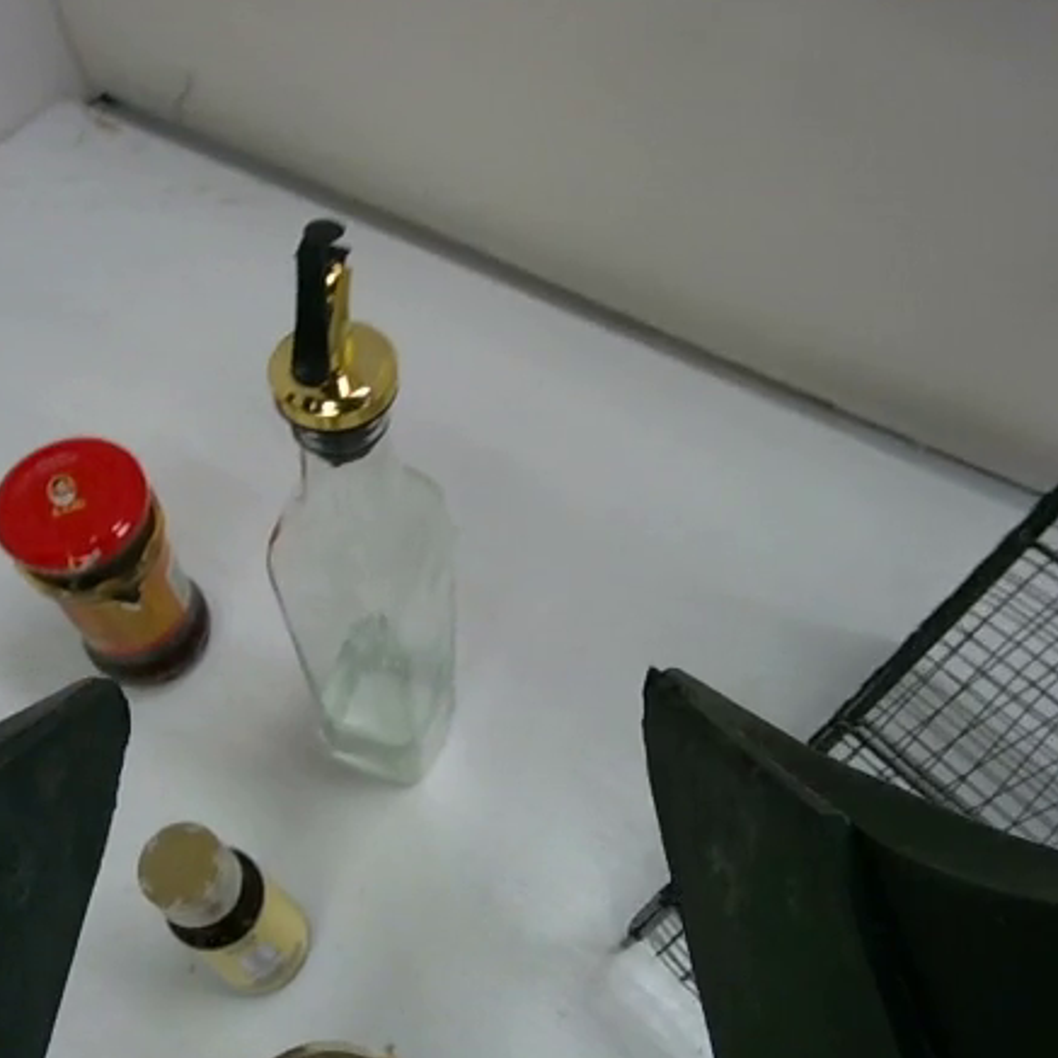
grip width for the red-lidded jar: 57 millimetres
